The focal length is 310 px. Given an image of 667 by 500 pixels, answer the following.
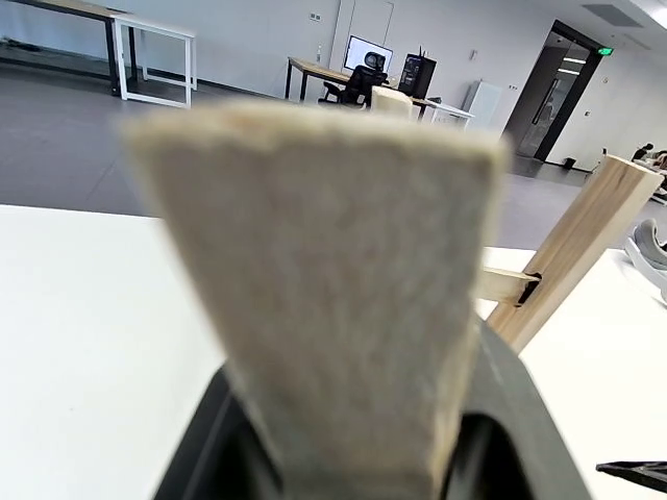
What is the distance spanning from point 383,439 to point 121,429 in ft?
0.794

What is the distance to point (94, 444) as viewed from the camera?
0.677 ft

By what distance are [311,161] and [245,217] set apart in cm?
1.2

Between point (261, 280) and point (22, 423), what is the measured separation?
0.277 metres

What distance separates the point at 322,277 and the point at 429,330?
0.061ft

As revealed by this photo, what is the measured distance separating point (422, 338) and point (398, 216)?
2.0cm

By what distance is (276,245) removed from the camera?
0.044 metres

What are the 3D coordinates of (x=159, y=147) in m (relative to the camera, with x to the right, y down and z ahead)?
(-0.023, -0.015, 0.039)

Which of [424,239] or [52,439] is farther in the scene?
[52,439]

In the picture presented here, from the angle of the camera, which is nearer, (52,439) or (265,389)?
(265,389)

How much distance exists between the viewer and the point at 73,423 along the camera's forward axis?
213mm

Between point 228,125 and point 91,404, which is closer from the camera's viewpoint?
point 228,125

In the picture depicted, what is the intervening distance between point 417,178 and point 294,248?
0.019m

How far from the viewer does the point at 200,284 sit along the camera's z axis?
0.151ft

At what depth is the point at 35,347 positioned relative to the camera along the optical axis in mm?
248

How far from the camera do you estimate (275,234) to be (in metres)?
0.043

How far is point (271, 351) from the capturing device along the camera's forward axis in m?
0.050

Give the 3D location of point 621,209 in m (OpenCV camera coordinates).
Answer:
(0.161, -0.033, 0.183)

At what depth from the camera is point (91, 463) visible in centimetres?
19.9

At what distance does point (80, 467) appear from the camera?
0.195 metres

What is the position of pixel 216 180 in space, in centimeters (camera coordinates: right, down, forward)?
(-1.7, -1.1, 4.1)
